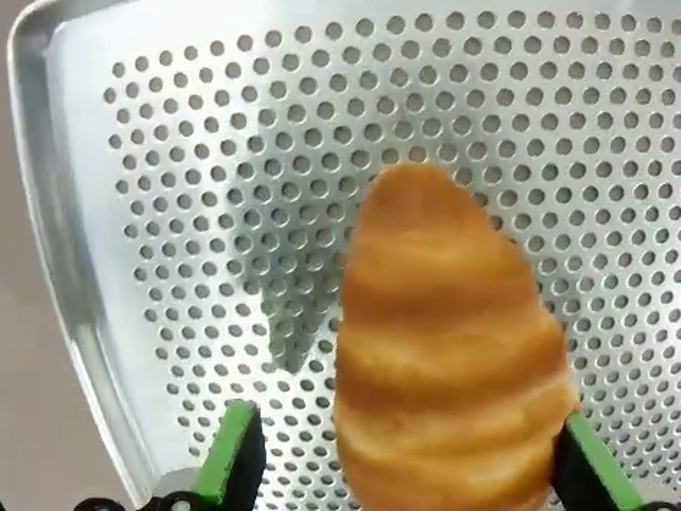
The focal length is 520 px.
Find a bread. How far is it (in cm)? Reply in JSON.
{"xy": [454, 403], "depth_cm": 11.9}
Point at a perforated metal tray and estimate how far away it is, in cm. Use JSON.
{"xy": [642, 91], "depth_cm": 13.3}
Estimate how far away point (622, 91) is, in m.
0.133
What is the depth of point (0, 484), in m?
0.190
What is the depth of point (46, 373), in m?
0.165
